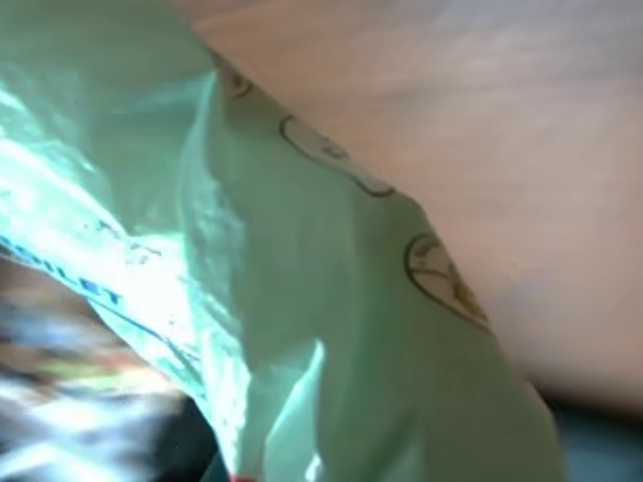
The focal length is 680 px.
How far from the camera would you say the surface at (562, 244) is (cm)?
19.5cm

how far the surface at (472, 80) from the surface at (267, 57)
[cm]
5.5cm

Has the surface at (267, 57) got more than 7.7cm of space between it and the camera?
yes

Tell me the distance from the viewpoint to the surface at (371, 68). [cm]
15.8cm

